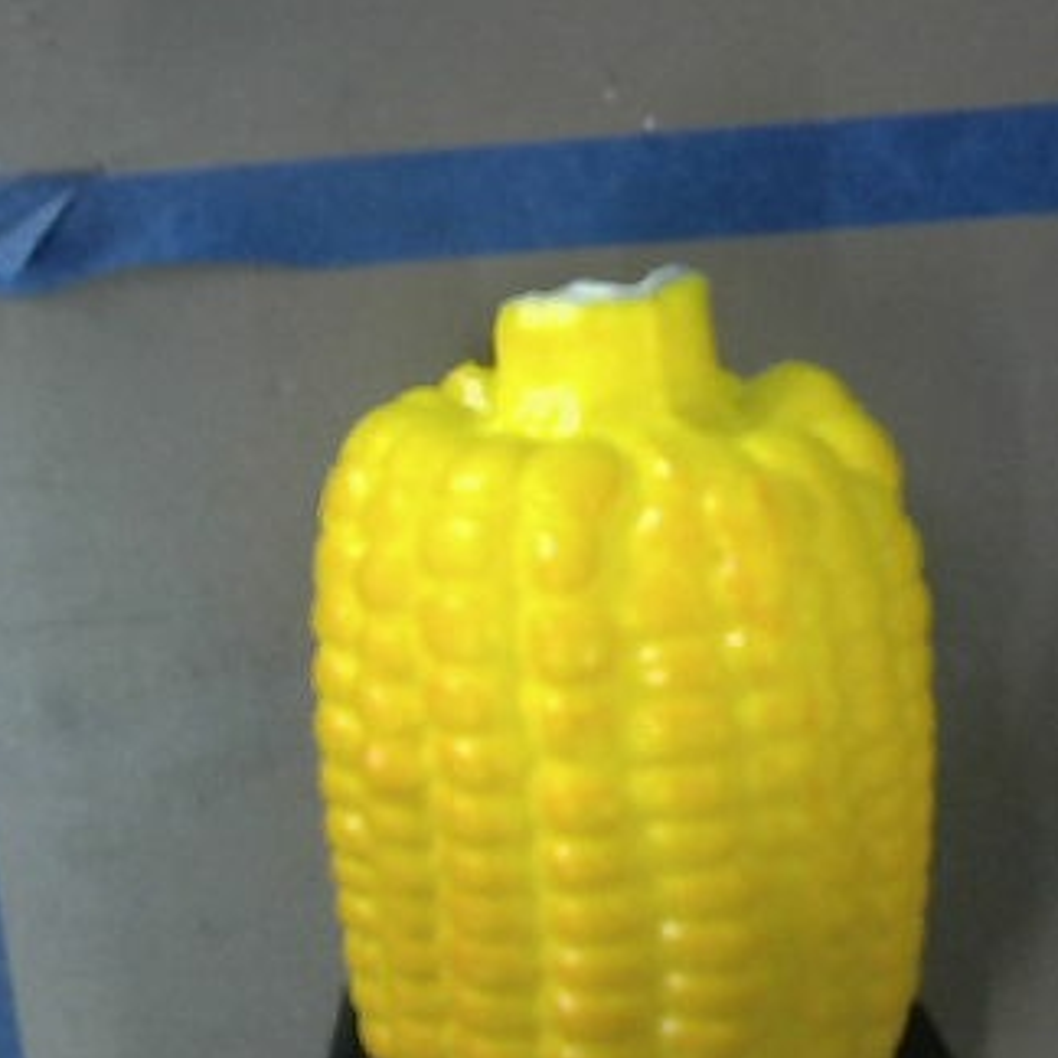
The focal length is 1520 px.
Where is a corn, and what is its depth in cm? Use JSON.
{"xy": [625, 703], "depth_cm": 10.8}
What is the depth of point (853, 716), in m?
0.113
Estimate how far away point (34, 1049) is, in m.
0.164
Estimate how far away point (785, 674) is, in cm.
11.0
